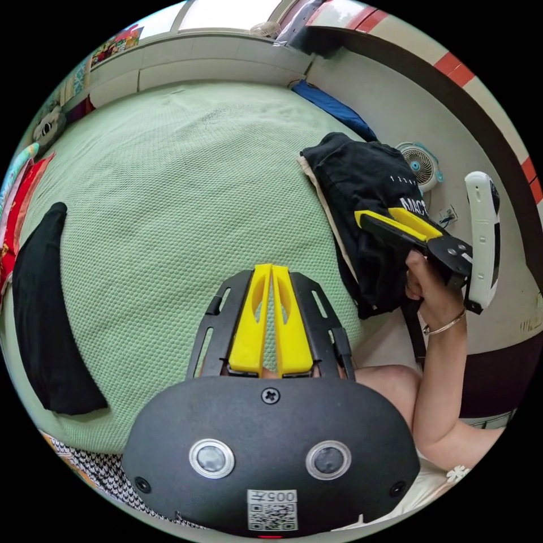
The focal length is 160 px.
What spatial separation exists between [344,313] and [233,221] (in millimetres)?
357

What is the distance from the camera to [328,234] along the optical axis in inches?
16.60

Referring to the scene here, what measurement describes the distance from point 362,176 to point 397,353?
1648 millimetres

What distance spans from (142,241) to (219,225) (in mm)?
183

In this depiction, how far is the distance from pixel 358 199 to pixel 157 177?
516mm

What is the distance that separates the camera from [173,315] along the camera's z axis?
27.6 centimetres

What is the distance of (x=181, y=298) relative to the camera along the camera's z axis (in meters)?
0.29

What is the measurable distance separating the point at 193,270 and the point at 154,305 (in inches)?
4.41

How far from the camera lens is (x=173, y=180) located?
0.32m

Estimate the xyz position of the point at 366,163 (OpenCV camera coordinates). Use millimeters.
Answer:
(244, -302, 320)

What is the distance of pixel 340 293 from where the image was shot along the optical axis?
387 mm

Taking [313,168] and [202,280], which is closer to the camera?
[202,280]

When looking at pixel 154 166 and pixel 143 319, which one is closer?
pixel 143 319

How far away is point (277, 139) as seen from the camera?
1.524ft

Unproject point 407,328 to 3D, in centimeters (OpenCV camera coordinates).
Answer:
(139.0, 55.0, 127.1)

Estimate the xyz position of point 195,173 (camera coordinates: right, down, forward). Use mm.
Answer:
(-213, -277, 345)

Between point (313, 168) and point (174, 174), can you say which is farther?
point (313, 168)

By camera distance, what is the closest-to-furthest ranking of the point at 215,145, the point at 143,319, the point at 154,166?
the point at 143,319, the point at 154,166, the point at 215,145

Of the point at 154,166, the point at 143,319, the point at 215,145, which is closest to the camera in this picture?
the point at 143,319

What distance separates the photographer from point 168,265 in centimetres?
28.8

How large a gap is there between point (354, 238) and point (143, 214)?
50.4cm

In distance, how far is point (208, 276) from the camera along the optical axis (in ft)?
1.03

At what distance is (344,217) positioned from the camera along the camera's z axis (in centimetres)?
34.9
